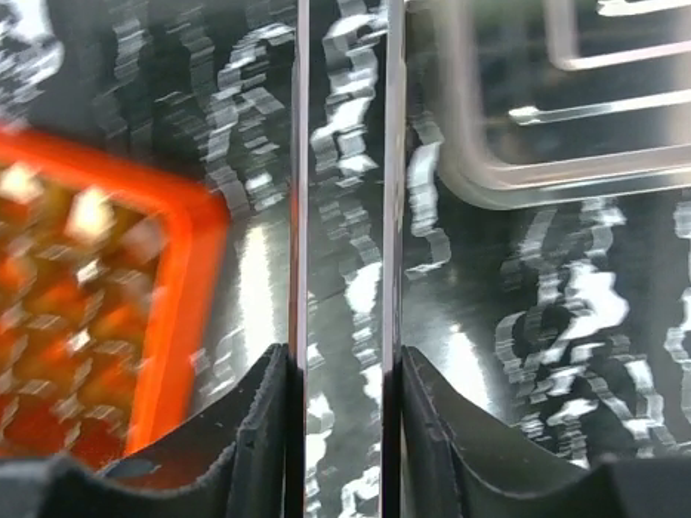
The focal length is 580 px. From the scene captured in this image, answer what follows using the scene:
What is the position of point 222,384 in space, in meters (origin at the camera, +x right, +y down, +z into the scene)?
(-0.077, 0.078, 0.361)

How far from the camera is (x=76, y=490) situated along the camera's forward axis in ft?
0.125

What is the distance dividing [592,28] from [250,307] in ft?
0.771

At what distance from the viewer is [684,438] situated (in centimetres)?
31.1

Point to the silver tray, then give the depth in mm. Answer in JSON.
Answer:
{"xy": [611, 85], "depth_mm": 285}

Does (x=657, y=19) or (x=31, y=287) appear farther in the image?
(x=31, y=287)

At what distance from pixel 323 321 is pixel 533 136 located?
15.4 cm

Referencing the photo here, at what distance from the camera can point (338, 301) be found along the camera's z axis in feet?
1.107

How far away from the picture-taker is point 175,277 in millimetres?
294

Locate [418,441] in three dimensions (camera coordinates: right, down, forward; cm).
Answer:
(1.2, 3.1, 9.7)

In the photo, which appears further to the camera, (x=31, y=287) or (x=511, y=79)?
(x=31, y=287)

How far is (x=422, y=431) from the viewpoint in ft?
0.298

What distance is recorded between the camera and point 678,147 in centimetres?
28.3

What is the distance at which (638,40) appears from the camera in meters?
0.279

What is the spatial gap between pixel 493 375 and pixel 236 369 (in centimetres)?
15.5

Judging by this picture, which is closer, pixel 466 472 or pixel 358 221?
pixel 466 472

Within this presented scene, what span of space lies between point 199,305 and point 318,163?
107 millimetres

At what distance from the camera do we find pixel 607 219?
299mm
